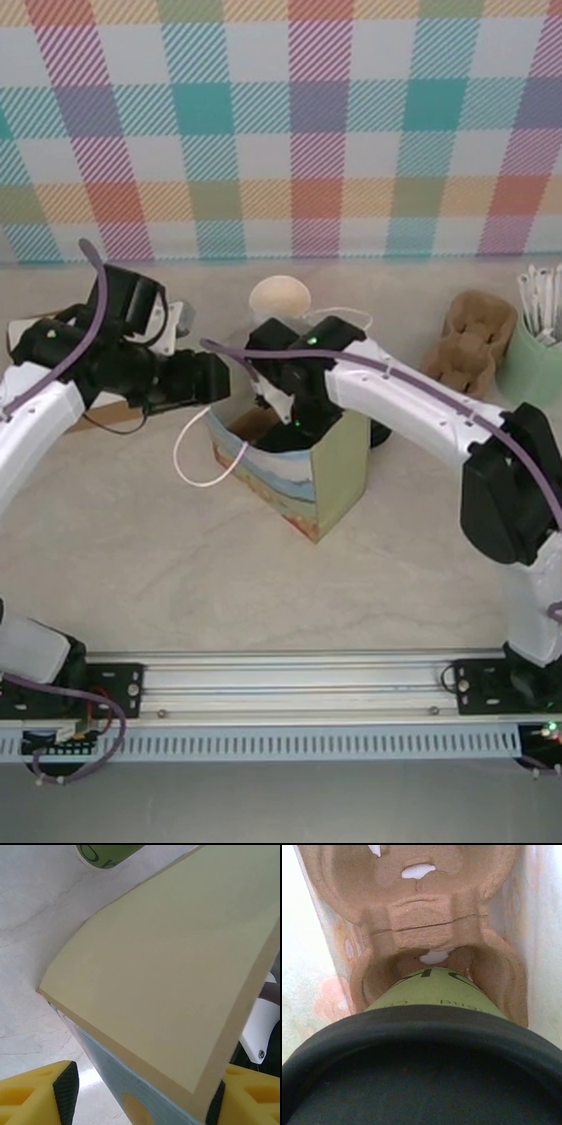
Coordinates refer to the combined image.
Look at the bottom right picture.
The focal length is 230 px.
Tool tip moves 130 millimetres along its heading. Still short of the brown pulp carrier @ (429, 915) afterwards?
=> no
